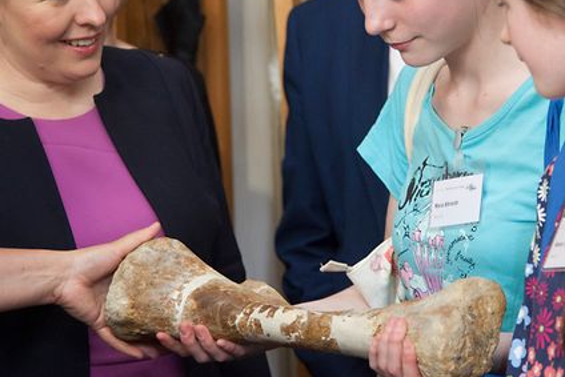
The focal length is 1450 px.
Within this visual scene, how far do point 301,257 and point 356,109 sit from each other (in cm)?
35

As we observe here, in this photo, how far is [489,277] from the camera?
207 cm

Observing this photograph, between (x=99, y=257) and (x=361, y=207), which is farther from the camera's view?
(x=361, y=207)

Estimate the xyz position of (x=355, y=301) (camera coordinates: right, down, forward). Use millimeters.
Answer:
(119, 186, 2383)

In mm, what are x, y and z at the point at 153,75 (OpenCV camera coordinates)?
(-229, -202, 2580)

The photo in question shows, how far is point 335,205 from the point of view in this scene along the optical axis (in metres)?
3.16

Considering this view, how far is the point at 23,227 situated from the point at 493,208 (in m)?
0.75

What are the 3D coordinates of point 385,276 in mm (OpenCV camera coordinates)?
(162, 138, 2276)

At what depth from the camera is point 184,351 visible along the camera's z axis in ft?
7.07

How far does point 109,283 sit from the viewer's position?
2230mm

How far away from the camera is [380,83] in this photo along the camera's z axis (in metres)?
3.10

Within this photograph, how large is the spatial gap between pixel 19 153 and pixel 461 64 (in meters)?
0.72

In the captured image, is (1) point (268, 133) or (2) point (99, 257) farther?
(1) point (268, 133)

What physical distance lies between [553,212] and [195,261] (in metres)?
0.58

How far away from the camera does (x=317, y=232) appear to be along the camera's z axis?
318cm

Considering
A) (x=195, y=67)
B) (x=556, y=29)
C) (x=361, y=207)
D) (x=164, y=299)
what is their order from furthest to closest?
(x=195, y=67) > (x=361, y=207) > (x=164, y=299) > (x=556, y=29)

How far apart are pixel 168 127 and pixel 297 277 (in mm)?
757

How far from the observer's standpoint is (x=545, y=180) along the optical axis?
1.89 m

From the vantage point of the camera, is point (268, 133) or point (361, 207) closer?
point (361, 207)

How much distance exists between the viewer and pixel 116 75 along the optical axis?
8.34 ft

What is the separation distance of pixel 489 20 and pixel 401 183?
0.32 m

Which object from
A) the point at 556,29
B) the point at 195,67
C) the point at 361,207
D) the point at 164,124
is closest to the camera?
the point at 556,29

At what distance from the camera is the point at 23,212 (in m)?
2.31
